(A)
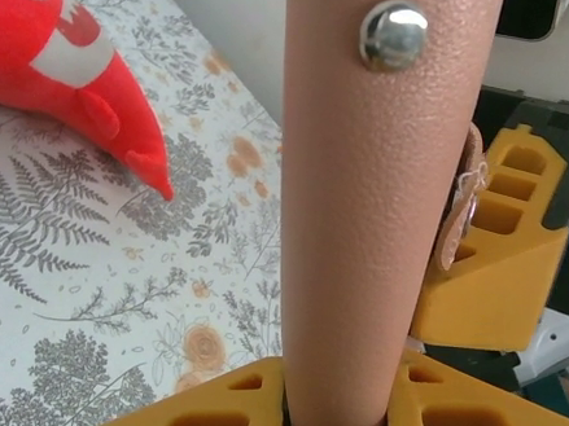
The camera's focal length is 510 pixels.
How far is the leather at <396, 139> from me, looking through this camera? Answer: about 4.9 cm
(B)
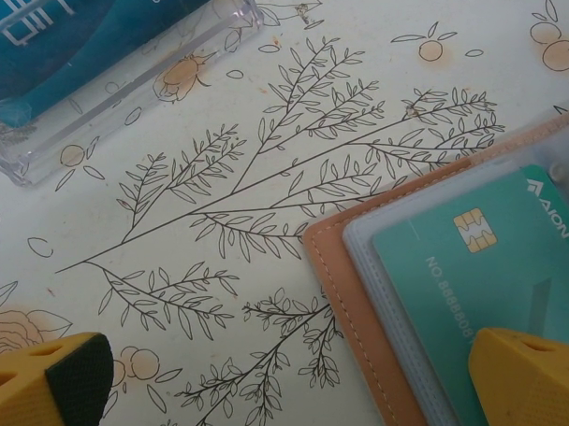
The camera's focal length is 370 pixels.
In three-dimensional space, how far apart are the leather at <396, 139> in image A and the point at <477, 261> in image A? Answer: about 6.9 cm
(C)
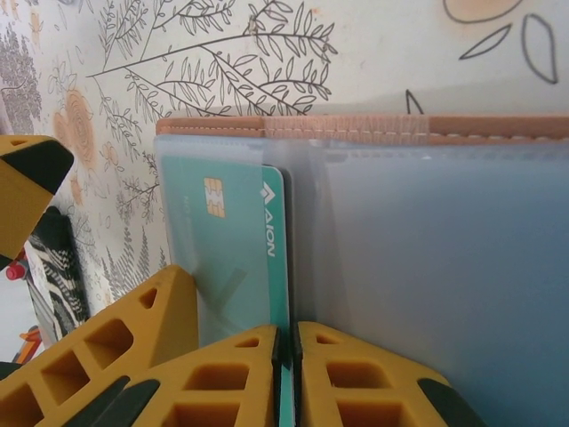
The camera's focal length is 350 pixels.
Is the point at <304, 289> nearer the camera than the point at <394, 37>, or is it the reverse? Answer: the point at <394, 37>
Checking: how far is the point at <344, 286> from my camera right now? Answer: about 8.2 cm
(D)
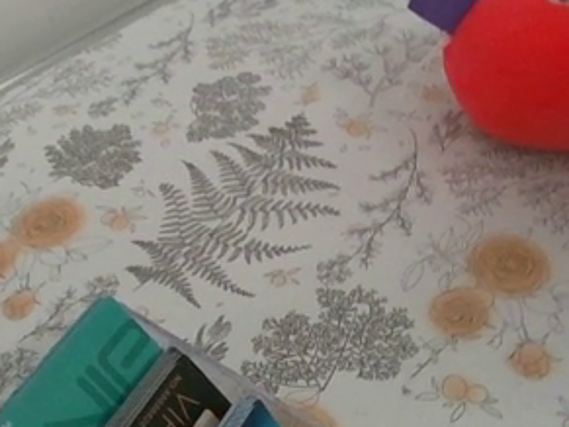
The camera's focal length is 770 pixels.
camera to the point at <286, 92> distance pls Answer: about 50.8 cm
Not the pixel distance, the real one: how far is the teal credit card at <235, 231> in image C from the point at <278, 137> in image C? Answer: about 2.9 cm
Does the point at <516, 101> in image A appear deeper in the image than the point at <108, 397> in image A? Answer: no
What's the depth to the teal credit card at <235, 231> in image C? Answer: about 9.9 cm
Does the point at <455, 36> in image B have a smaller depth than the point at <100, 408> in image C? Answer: no
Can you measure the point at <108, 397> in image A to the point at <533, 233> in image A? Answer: about 29.7 cm
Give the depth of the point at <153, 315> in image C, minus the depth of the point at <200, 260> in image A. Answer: -36.5 cm
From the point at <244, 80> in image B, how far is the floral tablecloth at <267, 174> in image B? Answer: about 3.7 cm
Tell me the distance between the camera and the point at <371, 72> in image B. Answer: about 12.9 cm
